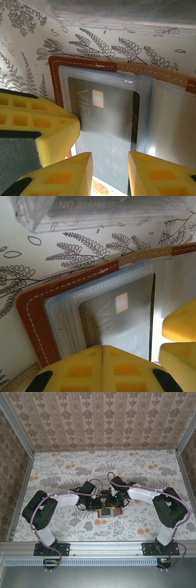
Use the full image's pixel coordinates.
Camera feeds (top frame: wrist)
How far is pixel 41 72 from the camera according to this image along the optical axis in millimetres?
142

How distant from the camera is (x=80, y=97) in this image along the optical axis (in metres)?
0.112

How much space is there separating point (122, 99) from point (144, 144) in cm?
3.3

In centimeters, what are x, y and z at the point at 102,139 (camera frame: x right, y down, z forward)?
(0.3, 2.9, 11.2)

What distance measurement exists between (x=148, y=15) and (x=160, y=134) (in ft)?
0.213

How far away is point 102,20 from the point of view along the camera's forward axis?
0.305 ft

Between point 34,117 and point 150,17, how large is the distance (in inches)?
3.40

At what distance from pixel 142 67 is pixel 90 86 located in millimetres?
34

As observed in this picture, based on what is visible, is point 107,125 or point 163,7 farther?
point 107,125

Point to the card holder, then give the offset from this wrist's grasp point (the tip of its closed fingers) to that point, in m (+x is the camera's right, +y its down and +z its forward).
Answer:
[82,63], offset (-0.018, -0.059, 0.016)

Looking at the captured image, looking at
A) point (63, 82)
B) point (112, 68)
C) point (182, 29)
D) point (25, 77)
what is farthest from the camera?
point (25, 77)

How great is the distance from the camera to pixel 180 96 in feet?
0.259

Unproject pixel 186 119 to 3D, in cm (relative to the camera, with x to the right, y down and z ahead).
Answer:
(4.7, 1.2, 8.1)

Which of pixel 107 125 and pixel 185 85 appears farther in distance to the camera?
pixel 107 125

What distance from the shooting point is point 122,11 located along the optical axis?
0.277ft

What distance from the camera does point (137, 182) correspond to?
0.067 m

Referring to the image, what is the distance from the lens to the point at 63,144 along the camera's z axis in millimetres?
103

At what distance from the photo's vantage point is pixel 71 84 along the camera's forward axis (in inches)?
4.46
